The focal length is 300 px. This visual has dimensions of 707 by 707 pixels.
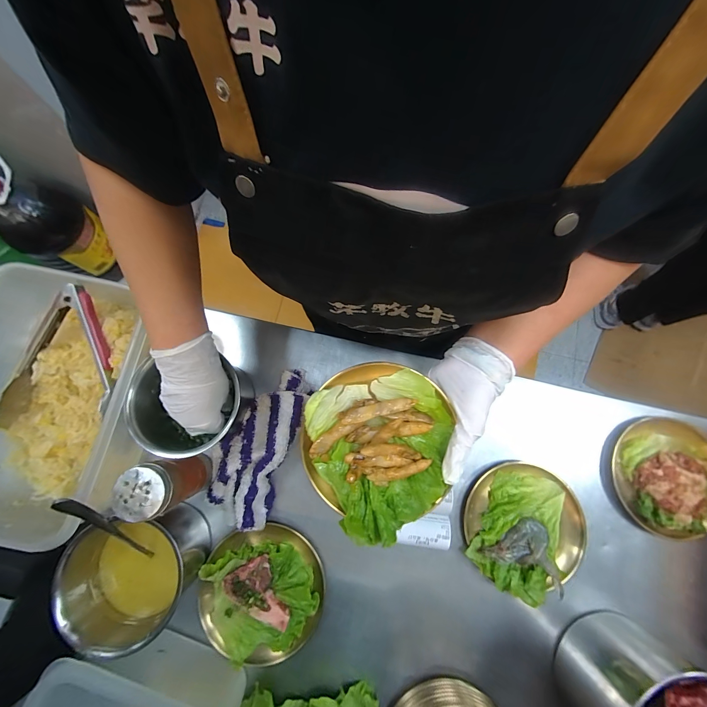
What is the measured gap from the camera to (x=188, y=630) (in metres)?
0.394

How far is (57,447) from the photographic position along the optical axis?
1.365 feet

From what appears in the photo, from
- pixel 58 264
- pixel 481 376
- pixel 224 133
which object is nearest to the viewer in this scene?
pixel 224 133

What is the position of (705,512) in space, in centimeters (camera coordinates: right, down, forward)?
(49.8, 22.4, 42.3)

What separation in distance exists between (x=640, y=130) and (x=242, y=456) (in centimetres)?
45.4

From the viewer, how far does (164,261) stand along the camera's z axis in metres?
0.300

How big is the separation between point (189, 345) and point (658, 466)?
64.9cm

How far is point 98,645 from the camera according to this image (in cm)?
29.5

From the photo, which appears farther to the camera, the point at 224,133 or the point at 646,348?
the point at 646,348

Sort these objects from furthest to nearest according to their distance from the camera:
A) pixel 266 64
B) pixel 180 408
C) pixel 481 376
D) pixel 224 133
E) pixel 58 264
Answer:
pixel 58 264, pixel 180 408, pixel 481 376, pixel 224 133, pixel 266 64

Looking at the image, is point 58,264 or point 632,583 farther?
point 58,264

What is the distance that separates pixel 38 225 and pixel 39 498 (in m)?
1.128

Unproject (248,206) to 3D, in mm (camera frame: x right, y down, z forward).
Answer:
(-69, -96, 196)

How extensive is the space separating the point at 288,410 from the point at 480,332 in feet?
0.891

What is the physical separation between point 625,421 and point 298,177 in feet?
1.888

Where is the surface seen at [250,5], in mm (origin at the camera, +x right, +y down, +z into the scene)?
(-44, -149, 128)

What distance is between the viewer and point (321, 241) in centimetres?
20.1

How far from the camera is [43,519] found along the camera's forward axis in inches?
14.28

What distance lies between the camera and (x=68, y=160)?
1.154m

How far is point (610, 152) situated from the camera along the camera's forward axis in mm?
142

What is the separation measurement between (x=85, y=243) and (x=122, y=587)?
129.4cm

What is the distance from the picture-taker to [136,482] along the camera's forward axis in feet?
1.058

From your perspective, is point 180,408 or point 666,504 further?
point 666,504
